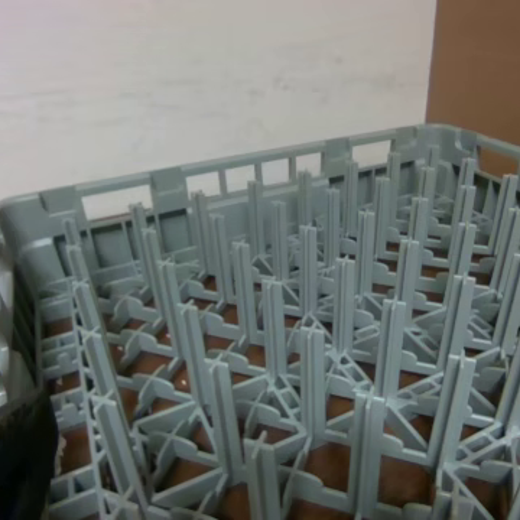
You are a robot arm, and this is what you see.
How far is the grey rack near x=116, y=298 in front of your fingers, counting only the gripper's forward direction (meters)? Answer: 0.275 meters
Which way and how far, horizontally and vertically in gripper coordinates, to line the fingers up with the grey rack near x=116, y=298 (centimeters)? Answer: Left by 15.8 centimeters, down by 12.5 centimeters
